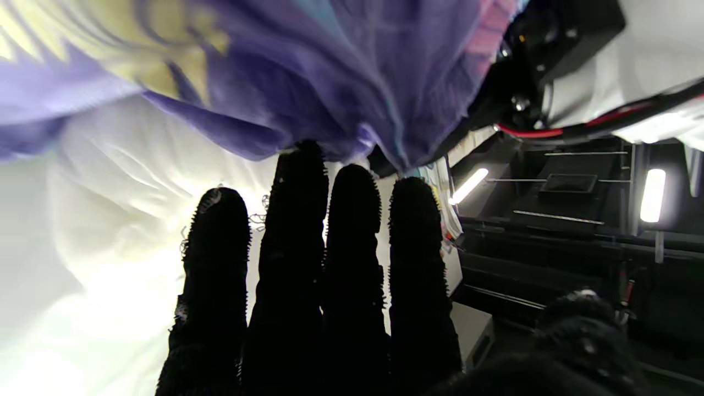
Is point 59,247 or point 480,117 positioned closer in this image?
point 480,117

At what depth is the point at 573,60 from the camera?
0.476 feet

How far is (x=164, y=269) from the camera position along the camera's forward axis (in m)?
0.63

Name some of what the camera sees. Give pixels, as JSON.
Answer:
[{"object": "cloth", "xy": [307, 83]}, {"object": "white pillow", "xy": [109, 220]}]

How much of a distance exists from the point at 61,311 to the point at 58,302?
16mm

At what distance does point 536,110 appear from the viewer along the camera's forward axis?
185mm

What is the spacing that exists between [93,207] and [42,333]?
212 mm

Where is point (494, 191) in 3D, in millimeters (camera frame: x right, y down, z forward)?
(2104, -126, 4213)

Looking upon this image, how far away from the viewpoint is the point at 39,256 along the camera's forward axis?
0.47 metres

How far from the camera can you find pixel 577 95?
173 millimetres

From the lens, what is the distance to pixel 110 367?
558 millimetres

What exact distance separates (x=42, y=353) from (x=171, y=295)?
0.21 m

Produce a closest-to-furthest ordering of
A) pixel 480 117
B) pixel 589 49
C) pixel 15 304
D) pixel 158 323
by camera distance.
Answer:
pixel 589 49 < pixel 480 117 < pixel 15 304 < pixel 158 323

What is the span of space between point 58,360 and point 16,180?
0.30 m

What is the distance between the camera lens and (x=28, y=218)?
467mm

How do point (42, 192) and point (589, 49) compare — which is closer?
point (589, 49)

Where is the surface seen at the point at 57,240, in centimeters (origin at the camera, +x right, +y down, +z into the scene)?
(-47.6, 6.6, 49.0)

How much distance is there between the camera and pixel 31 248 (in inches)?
18.32
